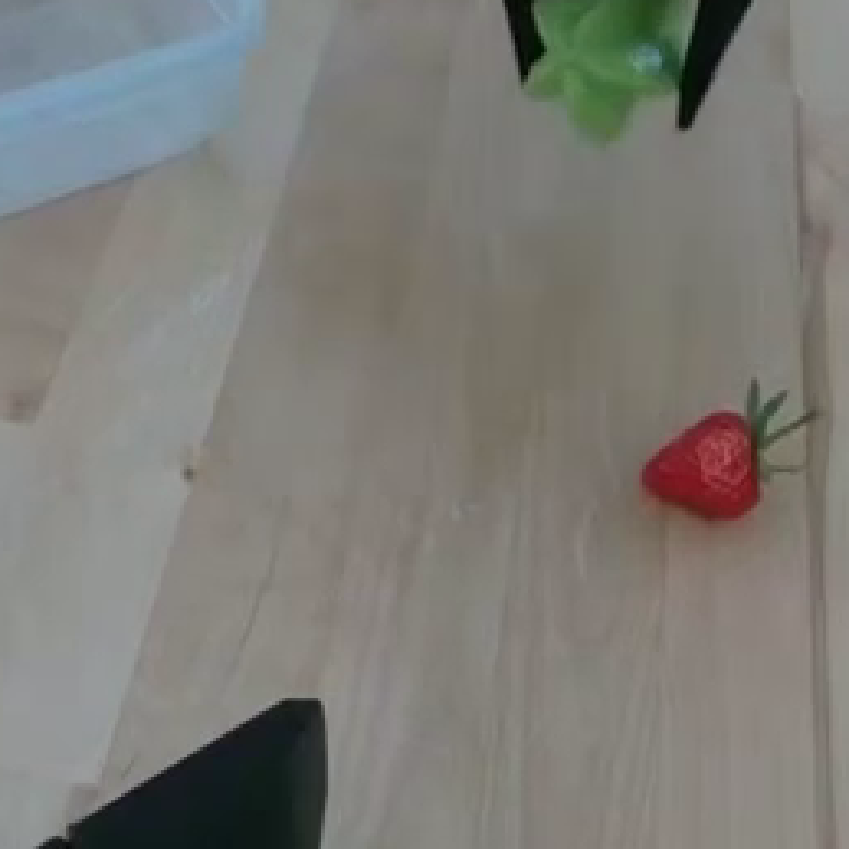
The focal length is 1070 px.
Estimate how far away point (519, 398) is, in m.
0.338
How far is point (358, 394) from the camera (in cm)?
32.6
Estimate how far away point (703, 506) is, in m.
0.321
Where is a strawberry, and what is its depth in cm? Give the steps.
Position in the image: (709, 473)
Edges: (701, 421), (759, 483)
Apparent size = √((759 − 701)² + (483 − 421)²) = 85 px
Physical size ≈ 2.5 cm
Distance = focal length × physical size ÷ apparent size = 1070 × 2.5 ÷ 85 = 31.5 cm
